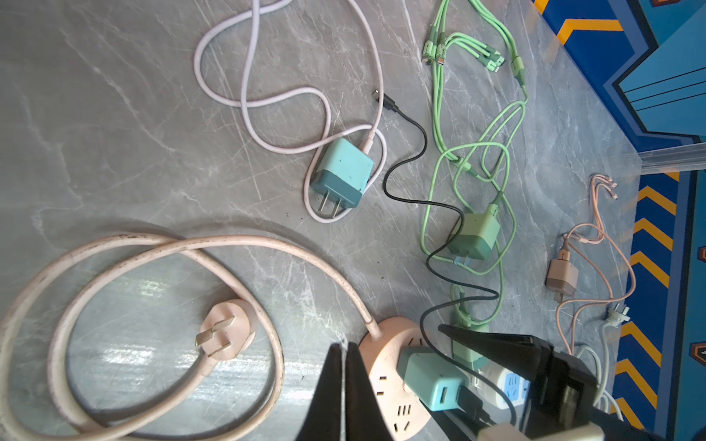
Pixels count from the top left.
camera-to-pixel (328, 119) distance: 22.3 cm
pixel (550, 236)-the grey marble-patterned tabletop at (114, 114) closer to camera: the grey marble-patterned tabletop at (114, 114)
nearer the camera, pixel (320, 362) or pixel (187, 122): pixel (187, 122)
depth reading for pixel (488, 186): 33.8 cm
depth at pixel (183, 218): 17.9 cm
3D distance between pixel (187, 122) and the grey marble-patterned tabletop at (114, 114): 4.0 cm
measured depth of pixel (271, 391): 20.7 cm
